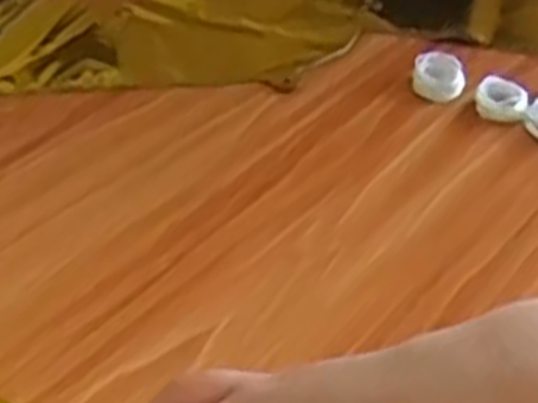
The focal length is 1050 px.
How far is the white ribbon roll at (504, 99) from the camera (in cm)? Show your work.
Edges: (473, 99), (528, 99)
Real size ≈ 3.0 cm
Apparent size = 528 - 473 = 55 px
Depth = focal length · real size / apparent size = 1050 · 3.0 / 55 = 57.3 cm
